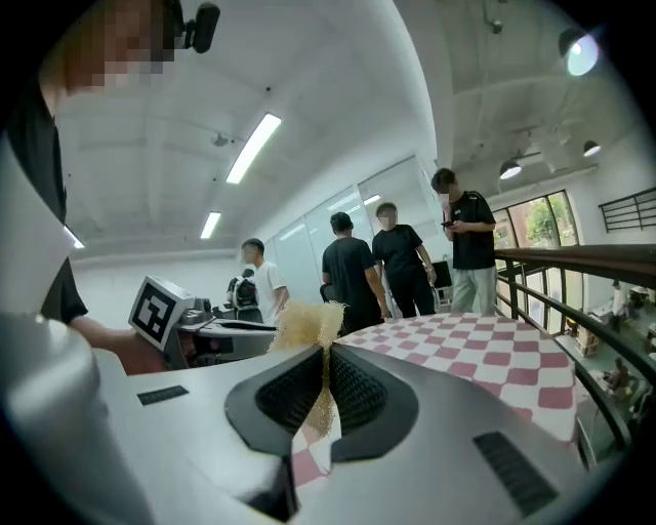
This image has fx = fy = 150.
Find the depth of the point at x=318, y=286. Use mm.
Around 2736 millimetres.

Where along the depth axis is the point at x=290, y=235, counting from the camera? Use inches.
It's 120.0 inches away.

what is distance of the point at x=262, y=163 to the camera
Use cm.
248.5 centimetres or so.

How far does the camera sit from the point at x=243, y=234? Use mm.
4259 millimetres or so.

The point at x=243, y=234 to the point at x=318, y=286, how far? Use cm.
310.1 centimetres or so.

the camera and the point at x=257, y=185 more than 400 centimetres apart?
nope

